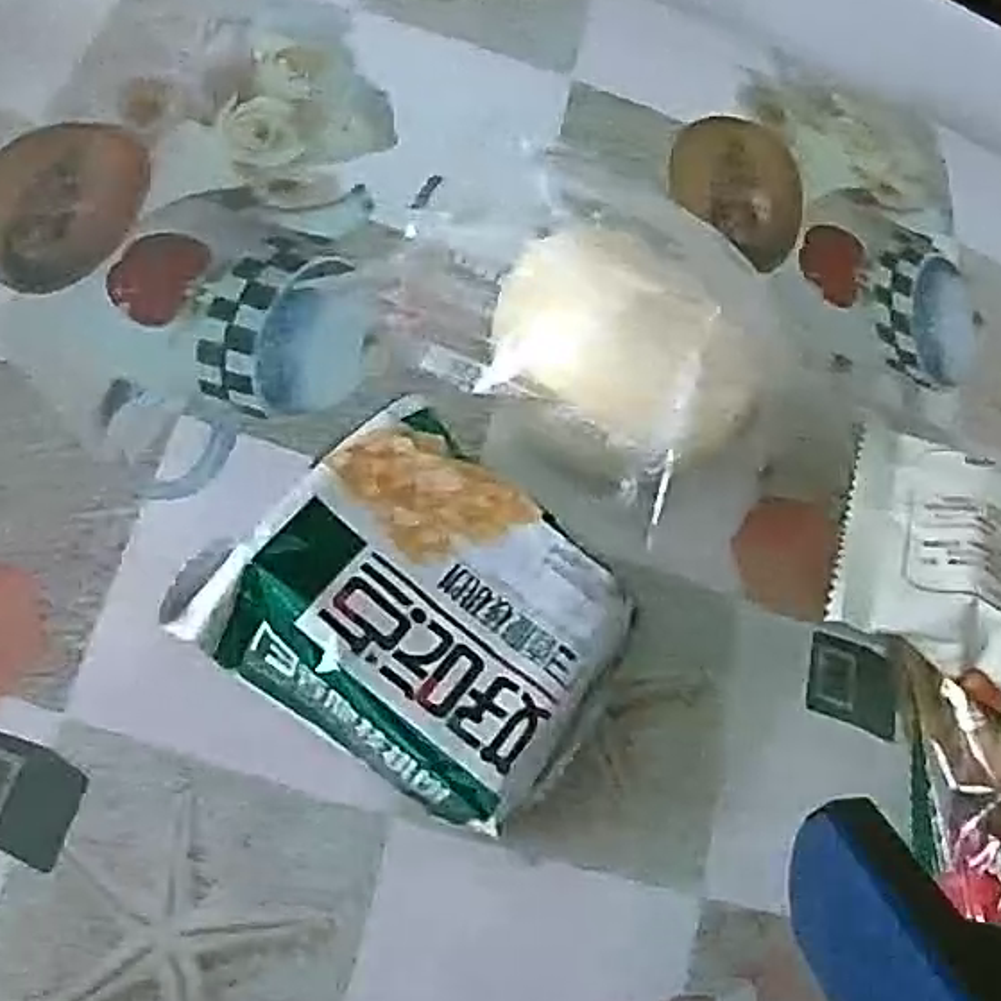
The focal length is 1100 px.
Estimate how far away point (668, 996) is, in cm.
18.3
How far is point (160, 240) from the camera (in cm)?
24.1
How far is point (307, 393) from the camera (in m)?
0.229
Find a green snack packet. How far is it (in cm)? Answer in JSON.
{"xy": [400, 604], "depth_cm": 18.2}
